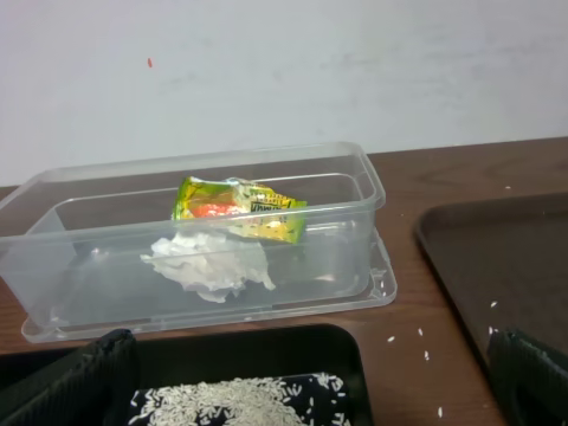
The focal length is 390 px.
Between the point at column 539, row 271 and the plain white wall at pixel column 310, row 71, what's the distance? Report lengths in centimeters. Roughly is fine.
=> Approx. 40 cm.
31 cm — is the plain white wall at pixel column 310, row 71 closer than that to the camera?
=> No.
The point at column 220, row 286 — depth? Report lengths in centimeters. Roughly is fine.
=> Approx. 32 cm.
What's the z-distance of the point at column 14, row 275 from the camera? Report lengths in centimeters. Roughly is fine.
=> Approx. 31 cm.
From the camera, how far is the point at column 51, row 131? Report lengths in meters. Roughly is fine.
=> Approx. 0.61 m.
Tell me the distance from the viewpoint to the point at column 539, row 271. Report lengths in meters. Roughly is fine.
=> Approx. 0.33 m.
